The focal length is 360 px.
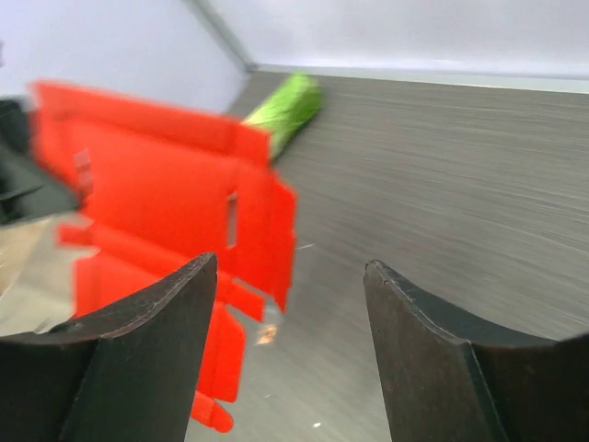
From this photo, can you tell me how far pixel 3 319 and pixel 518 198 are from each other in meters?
0.653

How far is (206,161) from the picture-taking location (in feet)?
0.659

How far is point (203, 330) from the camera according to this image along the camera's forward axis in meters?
0.130

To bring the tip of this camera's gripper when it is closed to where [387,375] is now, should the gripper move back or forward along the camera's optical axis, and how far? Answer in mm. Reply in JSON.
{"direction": "back", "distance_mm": 37}

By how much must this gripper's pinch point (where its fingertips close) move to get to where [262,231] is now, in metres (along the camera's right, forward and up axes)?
(-0.016, 0.052, 0.012)

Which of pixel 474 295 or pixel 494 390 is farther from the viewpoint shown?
pixel 474 295

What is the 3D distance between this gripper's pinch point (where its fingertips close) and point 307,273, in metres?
0.380

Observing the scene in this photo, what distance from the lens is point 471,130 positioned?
0.490 meters

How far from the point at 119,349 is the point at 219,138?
14.2 cm

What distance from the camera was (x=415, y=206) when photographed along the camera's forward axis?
1.584 feet

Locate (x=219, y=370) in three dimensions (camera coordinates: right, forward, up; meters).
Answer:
(-0.053, 0.249, -0.104)

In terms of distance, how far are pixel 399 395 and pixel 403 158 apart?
1.537 ft

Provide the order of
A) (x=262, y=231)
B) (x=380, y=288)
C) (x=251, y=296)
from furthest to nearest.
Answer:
(x=251, y=296) → (x=262, y=231) → (x=380, y=288)

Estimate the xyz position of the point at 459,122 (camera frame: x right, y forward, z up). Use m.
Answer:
(0.231, 0.505, 0.138)

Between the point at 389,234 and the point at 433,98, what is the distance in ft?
0.753

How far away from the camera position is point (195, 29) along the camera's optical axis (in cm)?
82.5

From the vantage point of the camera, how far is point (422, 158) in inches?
20.09

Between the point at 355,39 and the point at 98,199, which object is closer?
the point at 98,199

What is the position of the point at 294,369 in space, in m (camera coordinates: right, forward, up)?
(-0.001, 0.467, -0.193)

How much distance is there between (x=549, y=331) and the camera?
1.140 ft

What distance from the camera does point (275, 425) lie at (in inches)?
17.59

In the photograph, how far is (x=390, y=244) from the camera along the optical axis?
47.7cm

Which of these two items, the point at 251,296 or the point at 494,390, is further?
the point at 251,296

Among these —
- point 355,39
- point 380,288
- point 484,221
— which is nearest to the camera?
point 380,288

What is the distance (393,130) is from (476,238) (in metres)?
0.220

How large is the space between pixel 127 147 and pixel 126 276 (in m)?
0.101

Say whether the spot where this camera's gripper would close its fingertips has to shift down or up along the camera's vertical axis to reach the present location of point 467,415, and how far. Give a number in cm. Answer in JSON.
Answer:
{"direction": "down", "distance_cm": 1.8}
